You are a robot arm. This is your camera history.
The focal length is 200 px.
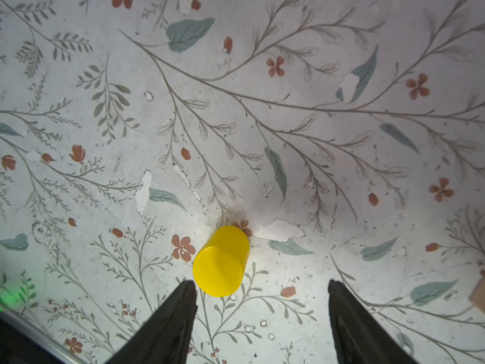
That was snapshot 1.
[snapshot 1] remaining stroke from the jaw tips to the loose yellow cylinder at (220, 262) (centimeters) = 2.1
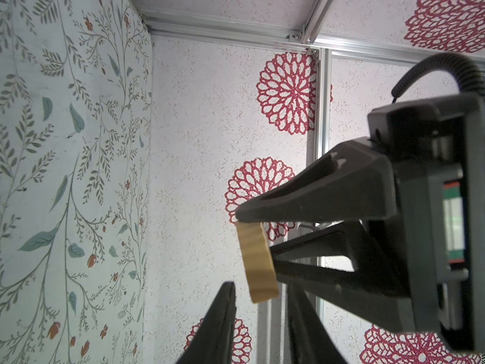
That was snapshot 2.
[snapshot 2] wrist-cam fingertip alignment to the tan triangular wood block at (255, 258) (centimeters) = 0.2 left, 0.6 up
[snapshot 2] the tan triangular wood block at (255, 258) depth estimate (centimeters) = 10.5
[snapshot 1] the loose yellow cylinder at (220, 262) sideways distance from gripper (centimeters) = 2.2 left
